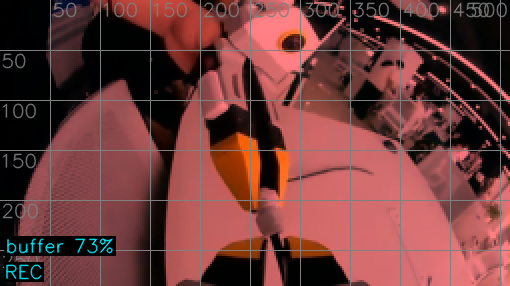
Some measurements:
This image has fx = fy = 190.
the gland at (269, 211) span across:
1.5 cm
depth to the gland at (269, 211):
11.3 cm
